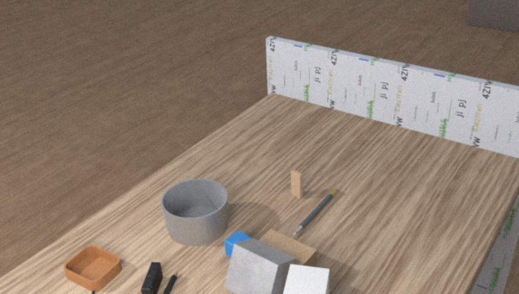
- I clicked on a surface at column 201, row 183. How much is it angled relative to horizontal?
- approx. 86 deg
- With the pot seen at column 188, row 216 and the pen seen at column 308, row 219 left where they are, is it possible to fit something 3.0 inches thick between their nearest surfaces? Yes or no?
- yes
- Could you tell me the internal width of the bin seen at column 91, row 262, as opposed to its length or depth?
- approx. 2.3 inches
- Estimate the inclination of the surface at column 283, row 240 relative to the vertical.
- approx. 90 deg
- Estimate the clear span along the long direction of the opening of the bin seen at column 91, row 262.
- approx. 2.7 inches
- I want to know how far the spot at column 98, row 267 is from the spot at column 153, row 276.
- approx. 4.7 inches
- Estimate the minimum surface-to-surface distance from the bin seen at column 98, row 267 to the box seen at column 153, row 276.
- approx. 2.3 inches
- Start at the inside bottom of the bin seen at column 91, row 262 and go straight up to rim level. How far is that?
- approx. 0.7 inches
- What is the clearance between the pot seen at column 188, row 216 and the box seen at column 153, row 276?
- approx. 3.0 inches
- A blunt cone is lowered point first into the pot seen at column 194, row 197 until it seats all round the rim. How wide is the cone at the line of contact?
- approx. 4.2 inches
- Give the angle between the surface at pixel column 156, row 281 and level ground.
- approx. 88 deg
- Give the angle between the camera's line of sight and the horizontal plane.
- approx. 32 deg
